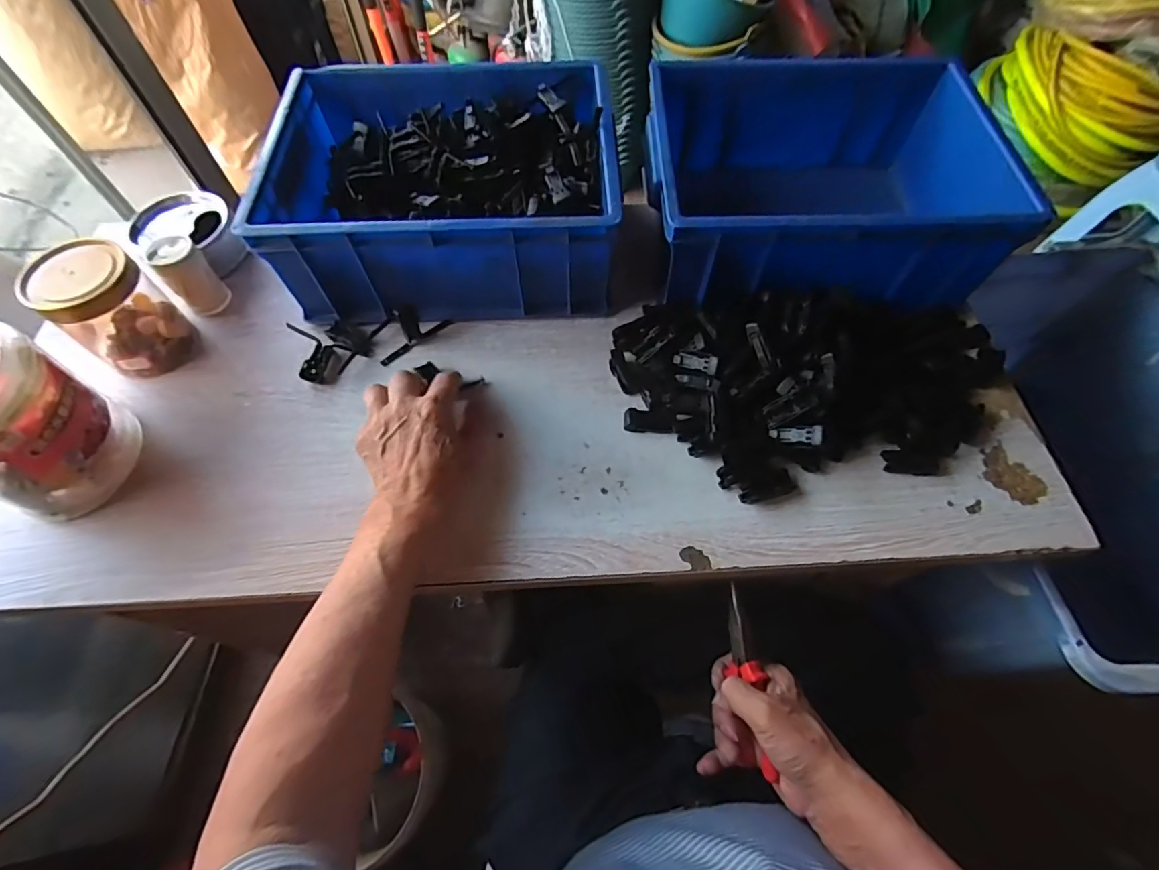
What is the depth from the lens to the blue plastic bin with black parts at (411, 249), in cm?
57.4
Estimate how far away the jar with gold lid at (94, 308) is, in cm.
49.6
